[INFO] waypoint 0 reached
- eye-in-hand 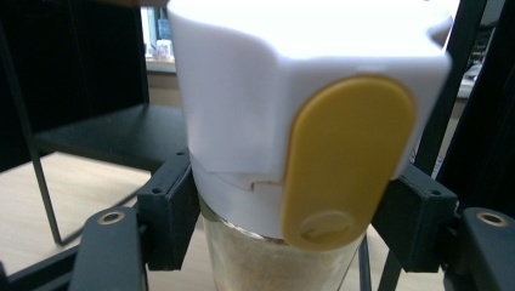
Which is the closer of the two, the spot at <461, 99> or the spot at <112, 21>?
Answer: The spot at <112, 21>.
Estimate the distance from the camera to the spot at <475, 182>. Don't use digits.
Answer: One thousand seventy-seven millimetres.
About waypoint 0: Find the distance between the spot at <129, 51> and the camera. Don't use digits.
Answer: One thousand one hundred twenty-seven millimetres.
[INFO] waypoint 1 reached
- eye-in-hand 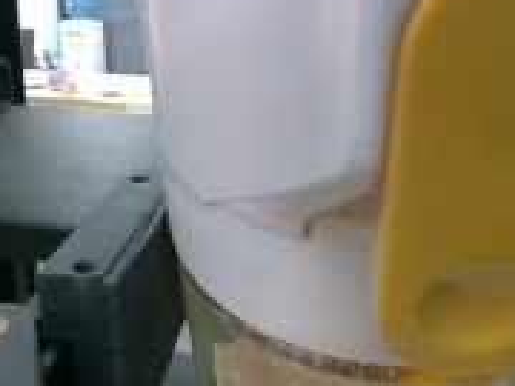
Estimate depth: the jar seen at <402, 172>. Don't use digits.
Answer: Fifty-four millimetres.
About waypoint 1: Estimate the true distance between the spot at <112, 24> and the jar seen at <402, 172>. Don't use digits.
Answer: Four thousand seven hundred eighty-two millimetres.
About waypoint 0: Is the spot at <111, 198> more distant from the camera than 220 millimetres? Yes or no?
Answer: Yes.
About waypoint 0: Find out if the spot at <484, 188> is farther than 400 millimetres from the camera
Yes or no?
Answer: Yes.
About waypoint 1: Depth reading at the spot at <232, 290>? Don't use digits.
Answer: Seventy-one millimetres.
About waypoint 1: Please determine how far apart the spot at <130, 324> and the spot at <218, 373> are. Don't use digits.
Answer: Thirteen millimetres.
